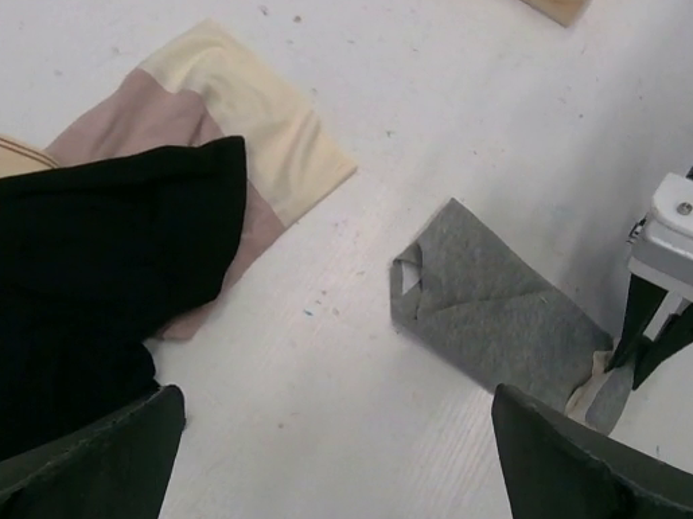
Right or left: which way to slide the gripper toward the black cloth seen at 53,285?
left

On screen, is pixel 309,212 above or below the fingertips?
above

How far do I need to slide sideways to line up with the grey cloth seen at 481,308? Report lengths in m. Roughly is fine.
0.09 meters to the right

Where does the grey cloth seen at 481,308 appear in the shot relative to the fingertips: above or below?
above

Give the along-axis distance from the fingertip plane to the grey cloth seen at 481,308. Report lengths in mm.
175 millimeters

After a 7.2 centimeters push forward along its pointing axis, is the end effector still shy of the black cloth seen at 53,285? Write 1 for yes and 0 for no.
1

